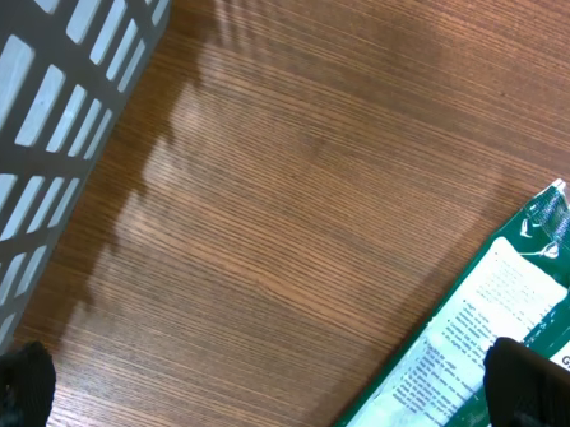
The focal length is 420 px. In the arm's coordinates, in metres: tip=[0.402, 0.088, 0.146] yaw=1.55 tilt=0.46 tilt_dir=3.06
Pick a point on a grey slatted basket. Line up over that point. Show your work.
Grey slatted basket: at (1, 68)
Spot straight below the gripper: (261, 274)
Offset right in the picture: about -0.065 m
Offset up in the picture: about 0.071 m
Picture right, in the arm's axes = (cos(yaw), sin(yaw)) = (cos(1.55), sin(1.55)) = (0.021, 1.000)
Picture up, in the arm's axes = (-sin(yaw), cos(yaw)) = (-1.000, 0.021)
Move = offset right * picture right + offset up * picture up = -0.065 * (0.021, 1.000) + 0.071 * (-1.000, 0.021) = (-0.072, -0.064) m
Target = tip + move = (0.402, 0.088) + (-0.072, -0.064) = (0.330, 0.024) m
Distance to move = sqrt((-0.072)^2 + (-0.064)^2) = 0.096 m
Lined up before moving (within 0.02 m)? 0.096 >= 0.02, so no
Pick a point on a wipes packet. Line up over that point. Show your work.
Wipes packet: at (554, 291)
Spot straight below the gripper: (261, 274)
Offset right in the picture: about 0.177 m
Offset up in the picture: about -0.007 m
Picture right, in the arm's axes = (cos(yaw), sin(yaw)) = (cos(1.55), sin(1.55)) = (0.021, 1.000)
Picture up, in the arm's axes = (-sin(yaw), cos(yaw)) = (-1.000, 0.021)
Move = offset right * picture right + offset up * picture up = 0.177 * (0.021, 1.000) + (-0.007) * (-1.000, 0.021) = (0.011, 0.177) m
Target = tip + move = (0.402, 0.088) + (0.011, 0.177) = (0.413, 0.265) m
Distance to move = sqrt(0.011^2 + 0.177^2) = 0.177 m
Lined up before moving (within 0.02 m)? 0.177 >= 0.02, so no
